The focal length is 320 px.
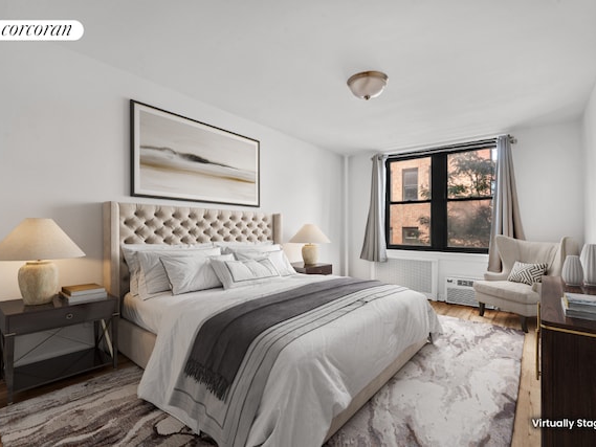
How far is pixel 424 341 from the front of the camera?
2.82 m

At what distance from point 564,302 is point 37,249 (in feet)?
10.3

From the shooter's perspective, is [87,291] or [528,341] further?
[528,341]

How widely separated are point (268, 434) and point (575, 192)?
461 cm

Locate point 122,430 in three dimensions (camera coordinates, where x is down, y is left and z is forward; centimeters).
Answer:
(114, 97, 176)

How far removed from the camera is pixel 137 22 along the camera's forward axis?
7.21 ft

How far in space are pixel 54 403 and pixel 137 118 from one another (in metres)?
2.33

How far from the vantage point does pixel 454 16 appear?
2029 millimetres

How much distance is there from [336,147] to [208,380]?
14.2ft

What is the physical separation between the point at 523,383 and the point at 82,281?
140 inches

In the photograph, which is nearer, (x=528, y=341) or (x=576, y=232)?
(x=528, y=341)

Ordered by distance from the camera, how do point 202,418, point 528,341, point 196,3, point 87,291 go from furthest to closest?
point 528,341 > point 87,291 > point 196,3 > point 202,418

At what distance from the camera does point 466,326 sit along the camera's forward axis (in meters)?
3.57

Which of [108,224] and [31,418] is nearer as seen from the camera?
[31,418]

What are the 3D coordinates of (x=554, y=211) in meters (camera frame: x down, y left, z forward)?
(-0.15, -3.35, 4.05)

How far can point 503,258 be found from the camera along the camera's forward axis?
159 inches

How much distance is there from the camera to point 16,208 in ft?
7.80

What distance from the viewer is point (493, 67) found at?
2.64m

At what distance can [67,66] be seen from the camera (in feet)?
8.54

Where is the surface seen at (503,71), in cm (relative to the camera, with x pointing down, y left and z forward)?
(-132, -178, 271)

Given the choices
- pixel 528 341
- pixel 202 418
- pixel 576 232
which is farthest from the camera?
pixel 576 232

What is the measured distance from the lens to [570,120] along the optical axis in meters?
3.89

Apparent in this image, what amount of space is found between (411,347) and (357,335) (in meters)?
0.99
